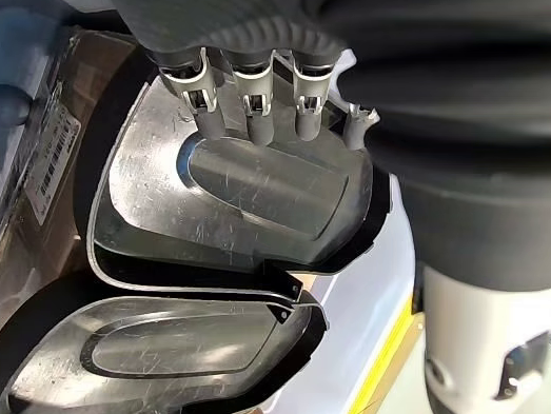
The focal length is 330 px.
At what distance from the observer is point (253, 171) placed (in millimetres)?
261

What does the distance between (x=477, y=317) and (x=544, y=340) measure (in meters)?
0.015

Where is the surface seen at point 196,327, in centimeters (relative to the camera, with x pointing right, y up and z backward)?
(-6.2, -9.4, -25.9)

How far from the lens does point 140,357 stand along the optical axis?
23.6cm

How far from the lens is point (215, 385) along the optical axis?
315 millimetres

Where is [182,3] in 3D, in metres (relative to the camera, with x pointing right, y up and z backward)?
(-0.021, 0.046, -0.076)

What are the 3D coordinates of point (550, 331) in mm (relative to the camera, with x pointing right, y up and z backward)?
(56, -25, -67)

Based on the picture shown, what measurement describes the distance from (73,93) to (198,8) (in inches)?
7.27

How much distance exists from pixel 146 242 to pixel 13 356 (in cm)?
8.6

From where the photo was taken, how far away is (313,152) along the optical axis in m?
0.305

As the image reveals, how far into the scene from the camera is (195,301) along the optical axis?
0.776 ft

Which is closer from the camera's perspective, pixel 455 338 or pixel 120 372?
pixel 455 338

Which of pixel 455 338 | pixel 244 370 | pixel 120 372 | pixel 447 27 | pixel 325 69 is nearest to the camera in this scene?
pixel 447 27

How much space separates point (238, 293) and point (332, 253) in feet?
0.559

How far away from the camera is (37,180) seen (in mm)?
230

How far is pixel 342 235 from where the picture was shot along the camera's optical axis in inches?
15.55

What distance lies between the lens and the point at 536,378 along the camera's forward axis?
0.073 metres

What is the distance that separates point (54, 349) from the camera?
18.9 centimetres

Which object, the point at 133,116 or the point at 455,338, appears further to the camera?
the point at 133,116

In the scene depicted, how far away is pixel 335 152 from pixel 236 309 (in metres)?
0.176

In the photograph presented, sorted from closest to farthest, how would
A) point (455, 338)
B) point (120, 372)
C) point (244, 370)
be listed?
point (455, 338), point (120, 372), point (244, 370)

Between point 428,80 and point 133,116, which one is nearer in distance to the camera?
point 428,80

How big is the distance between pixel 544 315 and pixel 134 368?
0.250 meters
